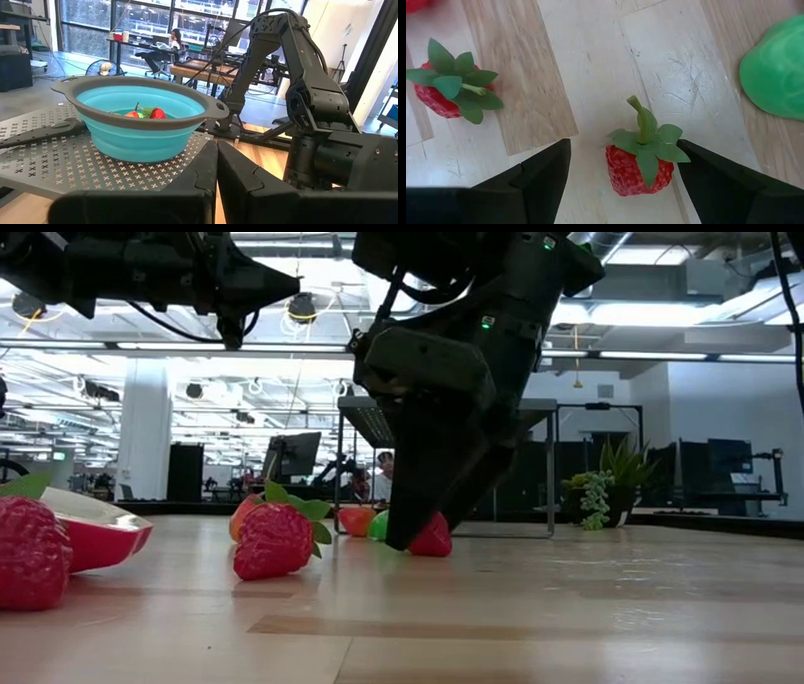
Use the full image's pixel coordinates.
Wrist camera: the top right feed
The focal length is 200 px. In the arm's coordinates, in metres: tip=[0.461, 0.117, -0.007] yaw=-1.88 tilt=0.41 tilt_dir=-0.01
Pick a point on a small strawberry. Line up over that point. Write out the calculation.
Small strawberry: at (640, 162)
Going straight down, the gripper lands at: (625, 147)
Error right in the image ≈ 0.007 m
Error up in the image ≈ -0.003 m
Image right, in the arm's axes = (cos(yaw), sin(yaw)) = (cos(-1.88), sin(-1.88)) = (-0.304, -0.953)
Image up, in the arm's axes = (-sin(yaw), cos(yaw)) = (0.953, -0.304)
Move = error right * image right + error up * image up = 0.007 * (-0.304, -0.953) + (-0.003) * (0.953, -0.304) = (-0.005, -0.006) m
Goal = tip + move = (0.461, 0.117) + (-0.005, -0.006) = (0.456, 0.111) m
Length of the move = sqrt((-0.005)^2 + (-0.006)^2) = 0.008 m
Lined up before the move (within 0.02 m)? 0.008 < 0.02, so yes
